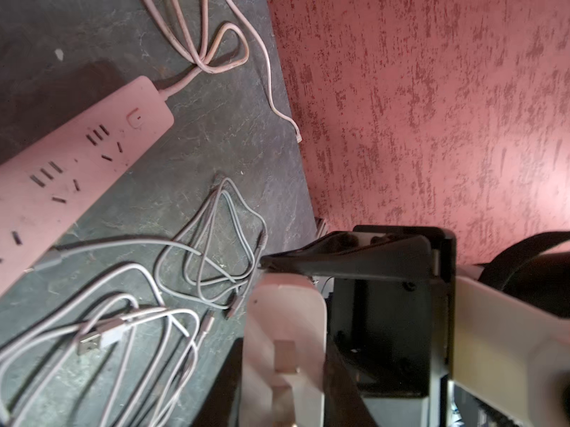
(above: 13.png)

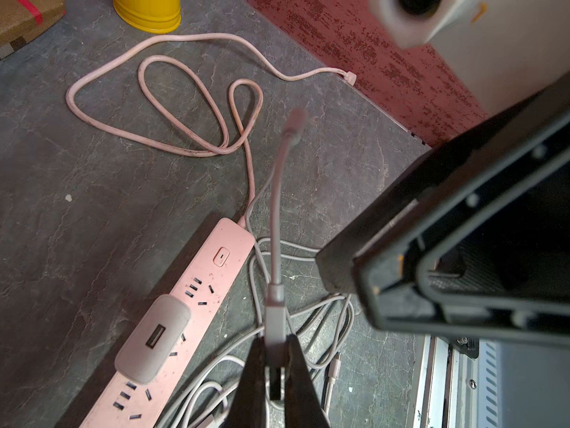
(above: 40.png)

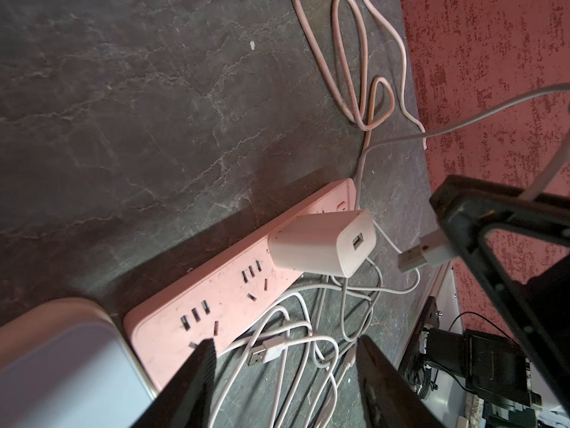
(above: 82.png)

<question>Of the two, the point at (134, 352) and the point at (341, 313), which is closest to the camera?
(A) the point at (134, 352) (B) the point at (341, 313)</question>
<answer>A</answer>
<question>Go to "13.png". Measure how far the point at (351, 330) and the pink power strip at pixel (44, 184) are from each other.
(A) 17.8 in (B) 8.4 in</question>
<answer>B</answer>
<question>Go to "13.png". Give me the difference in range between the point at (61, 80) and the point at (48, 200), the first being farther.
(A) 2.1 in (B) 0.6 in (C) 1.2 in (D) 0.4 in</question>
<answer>C</answer>
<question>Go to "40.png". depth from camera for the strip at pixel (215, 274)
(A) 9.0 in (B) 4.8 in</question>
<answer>A</answer>
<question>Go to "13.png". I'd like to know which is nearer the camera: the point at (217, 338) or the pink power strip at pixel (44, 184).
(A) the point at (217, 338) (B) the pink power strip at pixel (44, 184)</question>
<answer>B</answer>
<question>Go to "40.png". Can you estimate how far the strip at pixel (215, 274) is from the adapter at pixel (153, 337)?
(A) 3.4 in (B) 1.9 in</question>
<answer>A</answer>
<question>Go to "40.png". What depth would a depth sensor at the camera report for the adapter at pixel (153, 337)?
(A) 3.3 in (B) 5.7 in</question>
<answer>B</answer>
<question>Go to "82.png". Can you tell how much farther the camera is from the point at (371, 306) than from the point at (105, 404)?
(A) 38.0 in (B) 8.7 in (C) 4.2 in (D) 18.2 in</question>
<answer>B</answer>
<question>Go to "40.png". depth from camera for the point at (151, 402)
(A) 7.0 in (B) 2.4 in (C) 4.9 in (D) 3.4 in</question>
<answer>A</answer>
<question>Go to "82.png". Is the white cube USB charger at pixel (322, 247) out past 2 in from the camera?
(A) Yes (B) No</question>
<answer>A</answer>
